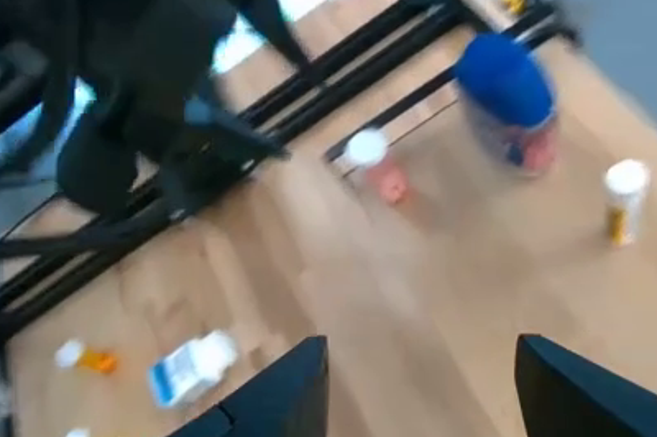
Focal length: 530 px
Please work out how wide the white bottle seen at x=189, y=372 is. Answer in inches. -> Probably around 2.0 inches.
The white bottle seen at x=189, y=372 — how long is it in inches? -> I'd say 3.8 inches.
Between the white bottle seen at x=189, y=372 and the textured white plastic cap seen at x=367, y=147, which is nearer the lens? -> It looks like the textured white plastic cap is nearer.
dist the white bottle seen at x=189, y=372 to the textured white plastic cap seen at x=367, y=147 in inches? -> Approximately 12.8 inches.
